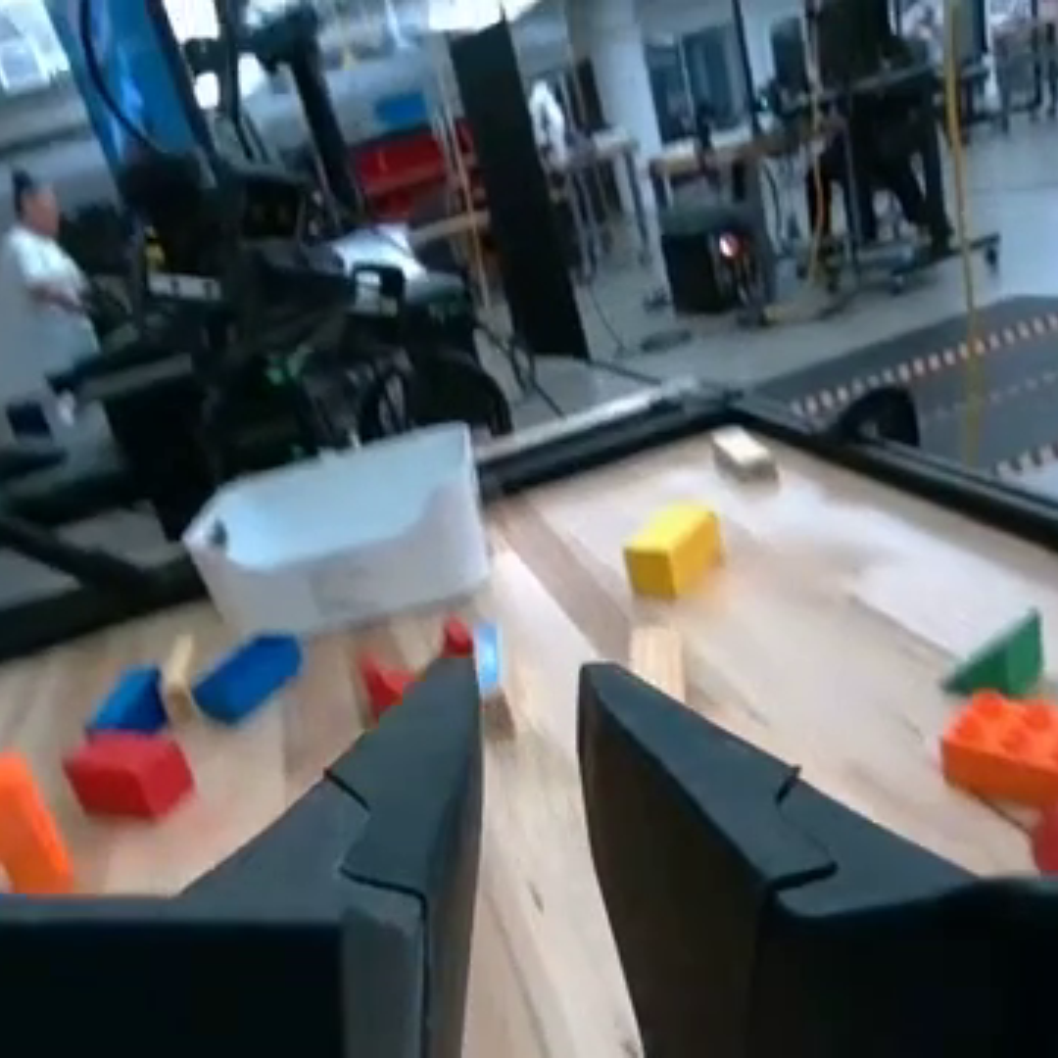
gripper aperture needed for the red block at (127, 774)? Roughly is fine. Write numbers in words. Four centimetres
If I'm looking through this camera, how far away is the red block at (127, 774)? Roughly is fine. Write numbers in words. Forty-seven centimetres
Longest visible extent of the red block at (127, 774)? Roughly is fine. Write numbers in words. Seven centimetres
